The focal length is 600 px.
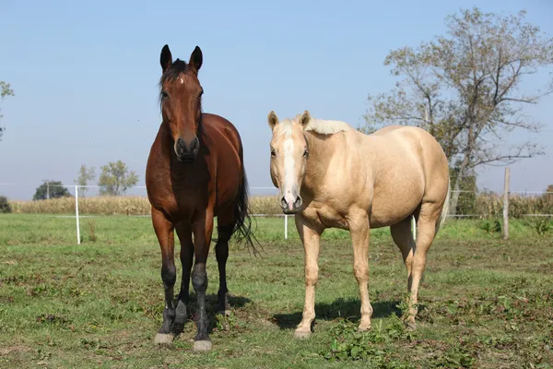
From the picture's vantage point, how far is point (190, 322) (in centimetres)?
642

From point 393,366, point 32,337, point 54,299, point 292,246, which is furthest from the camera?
point 292,246

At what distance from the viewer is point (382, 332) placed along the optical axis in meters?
5.45

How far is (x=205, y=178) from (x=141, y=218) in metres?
21.0

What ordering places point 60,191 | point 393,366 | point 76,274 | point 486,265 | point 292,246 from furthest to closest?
point 60,191 → point 292,246 → point 486,265 → point 76,274 → point 393,366

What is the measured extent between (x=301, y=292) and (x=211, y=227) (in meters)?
2.73

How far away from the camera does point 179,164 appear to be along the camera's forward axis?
5445mm

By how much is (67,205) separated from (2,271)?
1118 inches

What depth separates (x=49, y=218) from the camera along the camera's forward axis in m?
25.2

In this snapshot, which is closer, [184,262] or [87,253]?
[184,262]

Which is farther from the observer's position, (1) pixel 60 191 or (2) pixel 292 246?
(1) pixel 60 191

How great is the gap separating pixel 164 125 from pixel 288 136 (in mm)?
1196

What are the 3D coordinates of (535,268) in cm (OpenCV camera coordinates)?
(486, 159, 1127)

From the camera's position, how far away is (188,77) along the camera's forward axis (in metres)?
5.29

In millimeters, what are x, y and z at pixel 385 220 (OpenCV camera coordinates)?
(1146, 372, 6289)

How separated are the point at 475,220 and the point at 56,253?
1479 centimetres

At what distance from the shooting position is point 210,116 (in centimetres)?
773

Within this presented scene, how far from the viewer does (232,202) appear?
288 inches

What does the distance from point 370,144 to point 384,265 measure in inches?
237

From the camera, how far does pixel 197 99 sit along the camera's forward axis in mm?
5281

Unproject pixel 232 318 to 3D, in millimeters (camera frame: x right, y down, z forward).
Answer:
(-456, 1396, 6238)

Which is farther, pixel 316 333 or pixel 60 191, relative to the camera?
pixel 60 191

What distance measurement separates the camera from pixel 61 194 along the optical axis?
38938mm
